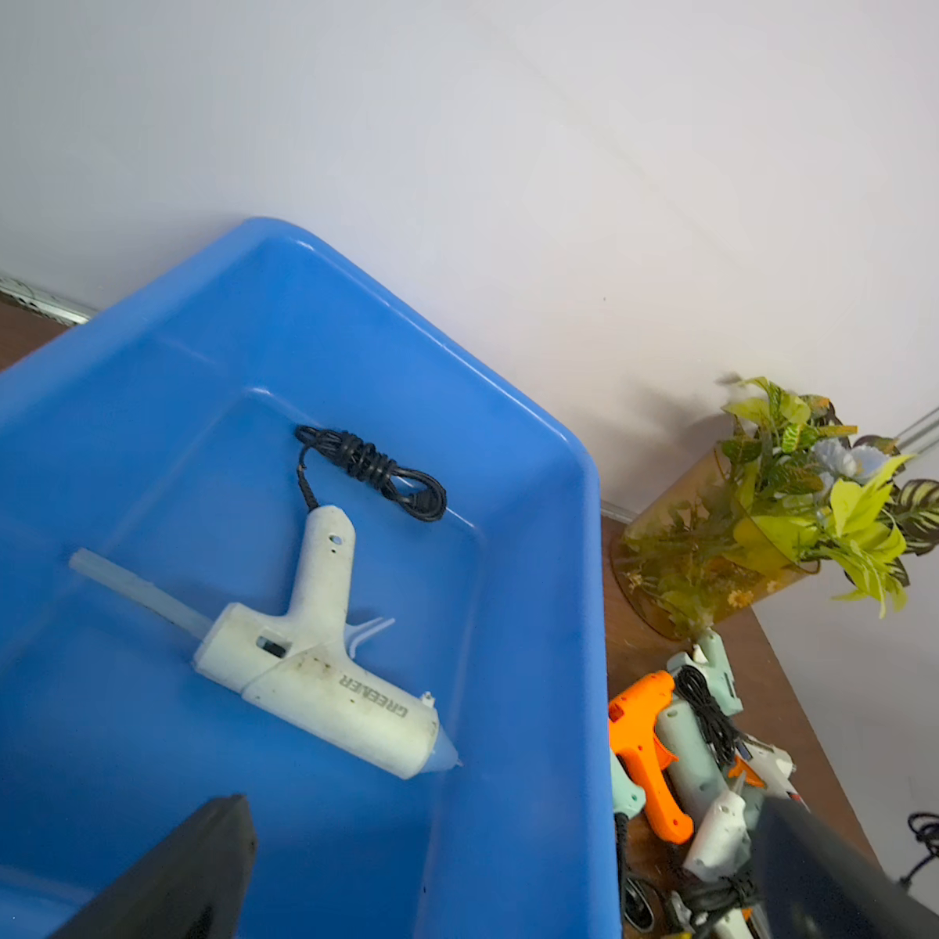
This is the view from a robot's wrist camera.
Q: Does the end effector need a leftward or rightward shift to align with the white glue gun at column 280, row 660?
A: Left
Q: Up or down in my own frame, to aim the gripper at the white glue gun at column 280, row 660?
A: Down
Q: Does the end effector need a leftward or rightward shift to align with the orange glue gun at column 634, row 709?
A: Right
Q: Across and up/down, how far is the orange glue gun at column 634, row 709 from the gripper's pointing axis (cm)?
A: Right 12.2 centimeters; down 25.8 centimeters
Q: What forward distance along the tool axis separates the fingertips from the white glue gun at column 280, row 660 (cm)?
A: 15.4 centimeters
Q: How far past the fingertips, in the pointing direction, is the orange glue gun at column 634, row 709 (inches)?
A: 10.5 inches
